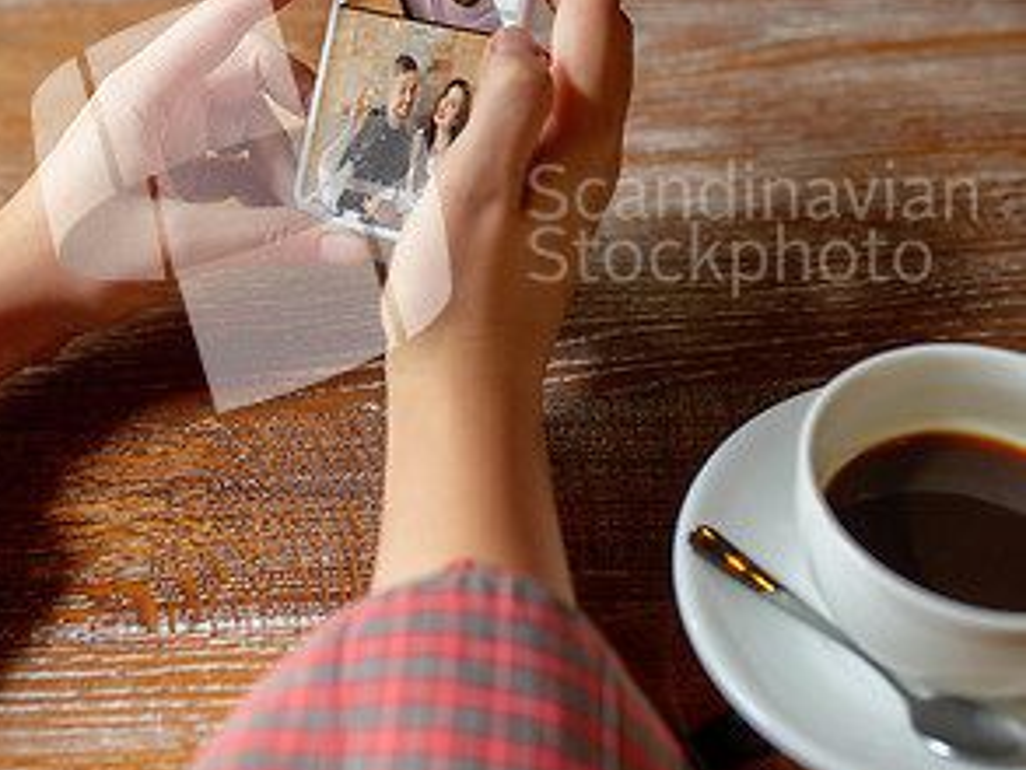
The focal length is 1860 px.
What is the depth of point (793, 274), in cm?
61.8
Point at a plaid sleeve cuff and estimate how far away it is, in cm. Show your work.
Pixel: (453, 754)
Opposite edges: (201, 754), (684, 761)
Apparent span = √((684 - 201)² + (761 - 754)²) = 483 px
Actual span ≈ 11.9 cm
Distance from the camera = focal length · actual span / apparent span = 1860 · 11.9 / 483 = 45.8 cm
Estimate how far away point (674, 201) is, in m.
0.644
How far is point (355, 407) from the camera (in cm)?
58.5
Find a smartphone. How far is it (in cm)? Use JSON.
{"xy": [421, 1], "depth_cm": 63.5}
